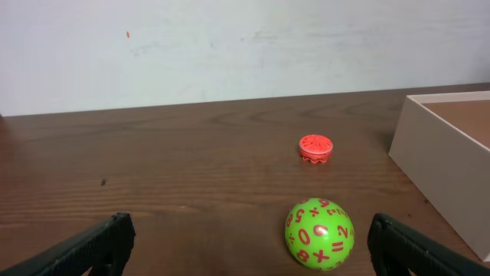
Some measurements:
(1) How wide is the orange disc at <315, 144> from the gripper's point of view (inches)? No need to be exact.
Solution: About 2 in
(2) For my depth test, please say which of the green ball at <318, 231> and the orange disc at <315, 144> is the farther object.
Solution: The orange disc
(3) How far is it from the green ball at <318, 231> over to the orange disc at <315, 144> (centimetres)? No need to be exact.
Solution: About 20 cm
